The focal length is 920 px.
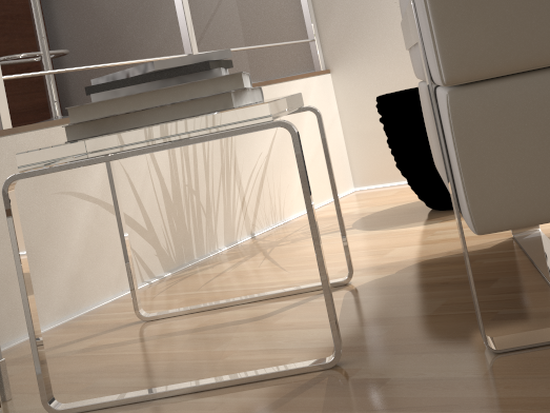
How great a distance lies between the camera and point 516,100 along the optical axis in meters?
1.12

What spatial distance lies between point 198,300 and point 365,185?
1.40m

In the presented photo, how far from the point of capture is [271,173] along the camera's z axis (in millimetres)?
2943

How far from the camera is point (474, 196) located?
1147 mm

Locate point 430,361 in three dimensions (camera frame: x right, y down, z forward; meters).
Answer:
(0.22, 0.21, 1.34)

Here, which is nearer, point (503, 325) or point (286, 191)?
point (503, 325)

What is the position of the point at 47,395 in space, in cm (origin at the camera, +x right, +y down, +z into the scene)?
(-34, 28, 147)

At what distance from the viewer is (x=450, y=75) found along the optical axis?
1127mm

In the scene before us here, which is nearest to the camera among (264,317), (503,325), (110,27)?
(503,325)

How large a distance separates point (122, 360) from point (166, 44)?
219 centimetres

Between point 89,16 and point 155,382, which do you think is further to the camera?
point 89,16

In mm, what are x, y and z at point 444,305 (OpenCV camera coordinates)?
(289, 163, 1618)

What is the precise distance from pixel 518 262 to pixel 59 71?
3.84ft

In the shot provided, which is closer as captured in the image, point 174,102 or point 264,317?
point 174,102

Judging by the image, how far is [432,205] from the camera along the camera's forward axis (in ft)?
8.42

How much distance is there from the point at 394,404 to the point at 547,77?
1.48ft

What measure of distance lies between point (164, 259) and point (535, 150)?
4.89 feet

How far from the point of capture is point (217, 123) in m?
1.38

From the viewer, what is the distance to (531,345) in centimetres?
131

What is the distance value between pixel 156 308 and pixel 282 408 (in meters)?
0.86

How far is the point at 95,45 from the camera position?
12.8 ft

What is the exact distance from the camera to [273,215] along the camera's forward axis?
2.93 meters

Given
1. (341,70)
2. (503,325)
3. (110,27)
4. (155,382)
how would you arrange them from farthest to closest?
(110,27), (341,70), (155,382), (503,325)
